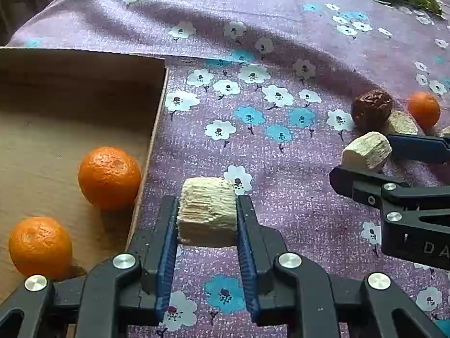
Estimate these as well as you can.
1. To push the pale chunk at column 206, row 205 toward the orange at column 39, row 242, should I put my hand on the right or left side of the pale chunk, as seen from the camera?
Right
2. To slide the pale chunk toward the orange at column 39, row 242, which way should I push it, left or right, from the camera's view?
Left
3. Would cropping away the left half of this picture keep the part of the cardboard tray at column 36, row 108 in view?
No
